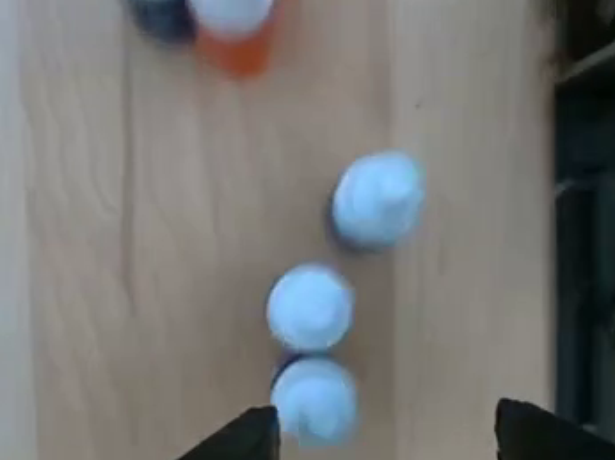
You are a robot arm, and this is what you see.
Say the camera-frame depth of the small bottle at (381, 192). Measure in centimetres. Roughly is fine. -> 11 centimetres
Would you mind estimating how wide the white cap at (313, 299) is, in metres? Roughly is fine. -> 0.02 metres
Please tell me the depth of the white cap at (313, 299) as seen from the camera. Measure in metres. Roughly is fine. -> 0.12 metres
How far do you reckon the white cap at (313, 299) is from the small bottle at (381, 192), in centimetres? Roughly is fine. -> 3 centimetres
